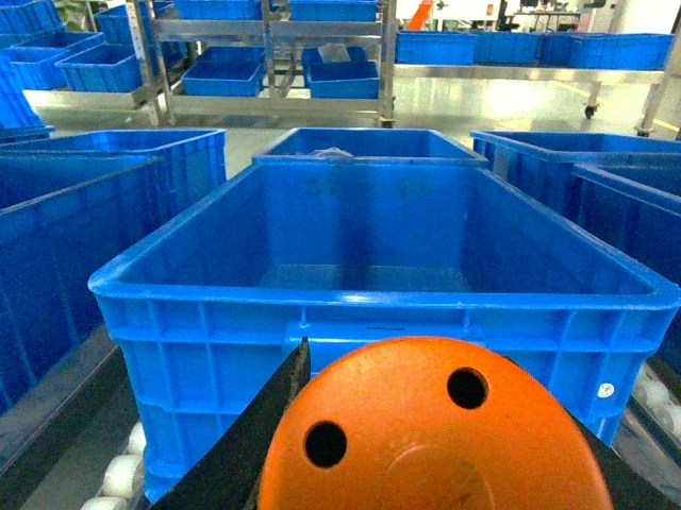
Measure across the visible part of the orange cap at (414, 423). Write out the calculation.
True span ≈ 4.7 cm
Edges: (280, 423), (574, 423)
Span in the image = 574 − 280 = 294 px
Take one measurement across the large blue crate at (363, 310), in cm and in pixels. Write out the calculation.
True span ≈ 30.8 cm
Edges: (118, 344), (653, 272)
Span in the image = √((653 − 118)² + (344 − 272)²) = 540 px
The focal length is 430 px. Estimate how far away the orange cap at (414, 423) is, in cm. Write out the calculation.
Depth = focal length × true span ÷ span in the image = 430 × 4.7 ÷ 294 = 6.9 cm
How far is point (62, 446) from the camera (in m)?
0.338
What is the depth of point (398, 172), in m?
0.600
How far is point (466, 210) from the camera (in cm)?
60.4
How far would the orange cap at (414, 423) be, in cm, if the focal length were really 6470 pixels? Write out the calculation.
Depth = focal length × true span ÷ span in the image = 6470 × 4.7 ÷ 294 = 103.4 cm
